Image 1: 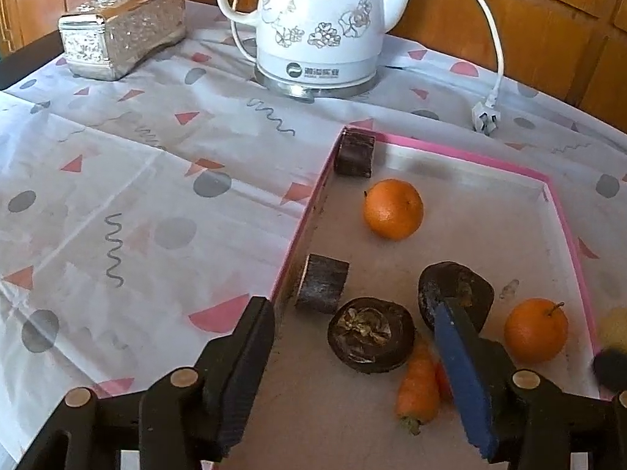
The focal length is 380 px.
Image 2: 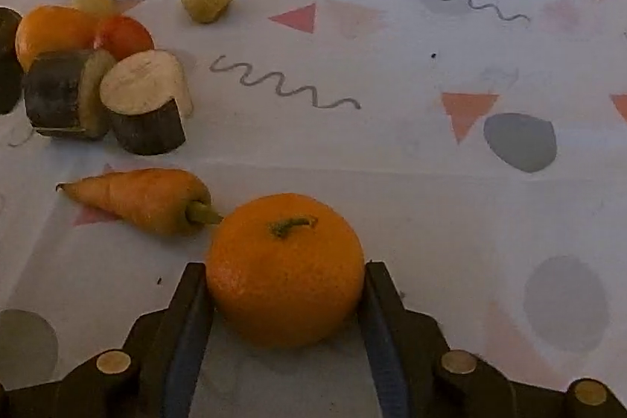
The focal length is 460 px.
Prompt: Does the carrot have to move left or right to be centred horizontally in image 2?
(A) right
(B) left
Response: (A) right

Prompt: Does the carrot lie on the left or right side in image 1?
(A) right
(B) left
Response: (A) right

